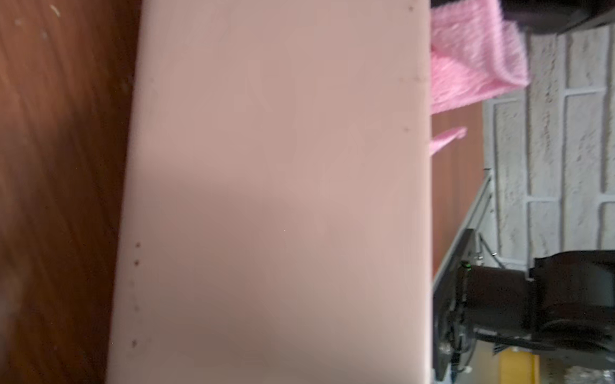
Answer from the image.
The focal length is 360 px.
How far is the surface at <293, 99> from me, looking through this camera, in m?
0.085 meters
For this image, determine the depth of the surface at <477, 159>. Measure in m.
0.558 meters
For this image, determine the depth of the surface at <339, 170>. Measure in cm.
8.5 centimeters
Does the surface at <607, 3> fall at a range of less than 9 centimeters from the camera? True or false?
False
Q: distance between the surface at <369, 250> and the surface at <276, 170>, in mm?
27 millimeters
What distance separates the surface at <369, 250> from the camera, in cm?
8.5 centimeters
